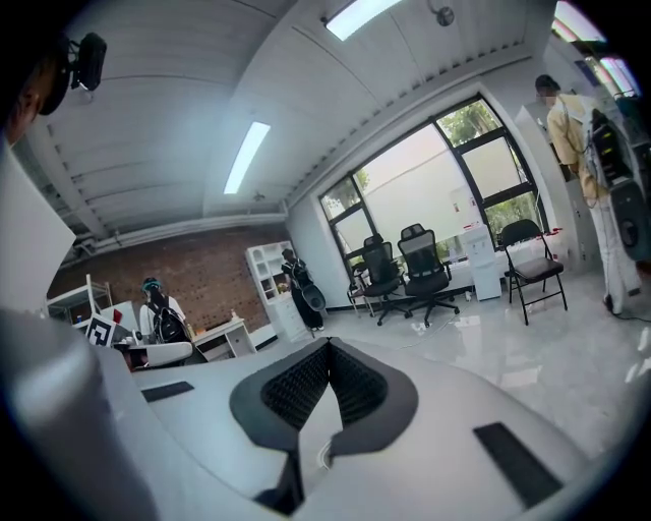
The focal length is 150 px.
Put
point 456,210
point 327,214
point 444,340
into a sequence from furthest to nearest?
point 327,214 > point 456,210 > point 444,340

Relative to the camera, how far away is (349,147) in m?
2.03

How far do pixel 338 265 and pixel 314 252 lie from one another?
555 mm

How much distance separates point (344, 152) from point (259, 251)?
7.332ft

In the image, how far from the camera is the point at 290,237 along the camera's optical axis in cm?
343.7

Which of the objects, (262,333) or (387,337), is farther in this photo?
(262,333)

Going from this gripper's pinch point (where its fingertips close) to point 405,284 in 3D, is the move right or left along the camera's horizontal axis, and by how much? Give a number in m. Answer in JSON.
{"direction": "right", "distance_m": 0.949}

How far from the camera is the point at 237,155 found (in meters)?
1.27

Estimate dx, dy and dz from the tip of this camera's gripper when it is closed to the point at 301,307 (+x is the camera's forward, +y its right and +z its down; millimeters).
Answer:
(2205, -401, 695)

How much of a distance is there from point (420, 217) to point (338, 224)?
149.4 centimetres

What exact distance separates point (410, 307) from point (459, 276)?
0.78 m

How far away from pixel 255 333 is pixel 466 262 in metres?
3.38

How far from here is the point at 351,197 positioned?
8.662ft

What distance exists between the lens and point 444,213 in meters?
1.81

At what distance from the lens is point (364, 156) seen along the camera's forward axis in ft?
7.10

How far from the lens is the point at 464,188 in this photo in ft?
3.99

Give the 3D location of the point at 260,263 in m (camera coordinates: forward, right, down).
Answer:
(2.649, -1.211, 0.059)

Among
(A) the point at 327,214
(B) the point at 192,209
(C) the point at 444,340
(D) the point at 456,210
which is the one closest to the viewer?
(C) the point at 444,340

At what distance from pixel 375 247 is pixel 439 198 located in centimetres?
117.9

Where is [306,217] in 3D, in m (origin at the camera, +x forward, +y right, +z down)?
(3.002, -0.425, -0.854)

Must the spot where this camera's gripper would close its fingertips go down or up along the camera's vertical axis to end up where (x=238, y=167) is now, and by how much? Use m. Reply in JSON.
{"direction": "up", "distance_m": 1.087}

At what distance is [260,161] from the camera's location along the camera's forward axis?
6.170ft

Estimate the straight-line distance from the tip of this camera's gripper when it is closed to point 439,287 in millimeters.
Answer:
1701

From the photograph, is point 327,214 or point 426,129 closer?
point 426,129

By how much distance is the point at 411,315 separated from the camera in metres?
1.74

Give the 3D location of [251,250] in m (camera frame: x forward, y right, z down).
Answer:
(2.576, -1.358, -0.160)
